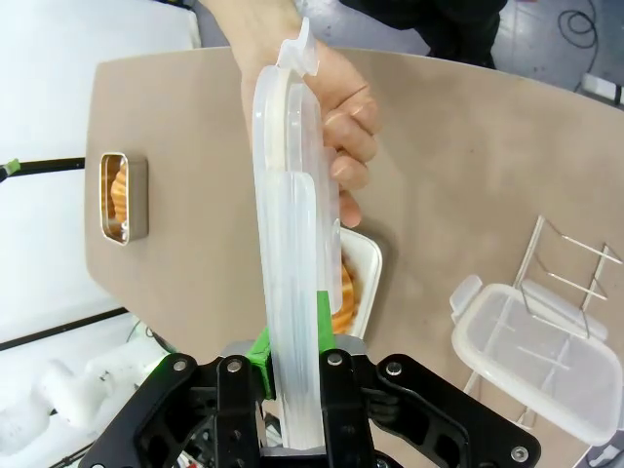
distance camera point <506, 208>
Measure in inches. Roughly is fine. 14
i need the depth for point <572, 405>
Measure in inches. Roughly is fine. 8
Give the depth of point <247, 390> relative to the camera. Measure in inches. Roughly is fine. 4
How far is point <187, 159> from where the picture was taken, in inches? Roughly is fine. 24
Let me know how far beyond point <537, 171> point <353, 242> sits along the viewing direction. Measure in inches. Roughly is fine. 5
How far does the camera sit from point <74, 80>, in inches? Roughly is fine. 47
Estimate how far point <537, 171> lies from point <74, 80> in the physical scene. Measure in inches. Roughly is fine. 67
